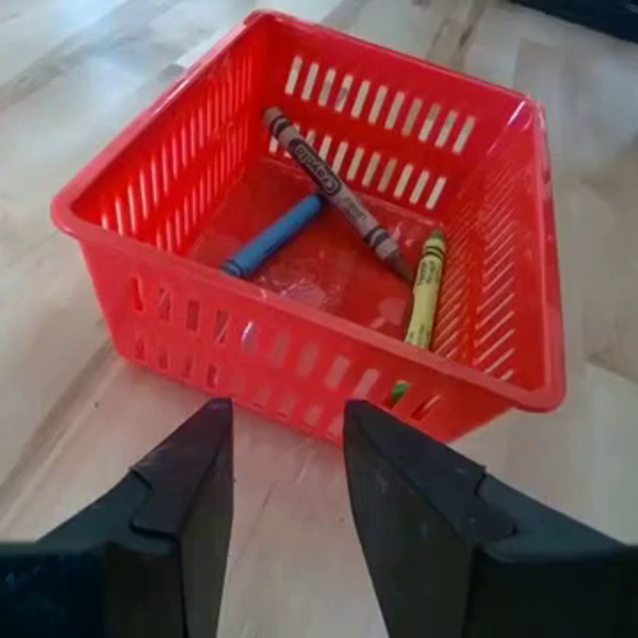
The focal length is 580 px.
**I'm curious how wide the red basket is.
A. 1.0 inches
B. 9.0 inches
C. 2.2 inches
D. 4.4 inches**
D. 4.4 inches

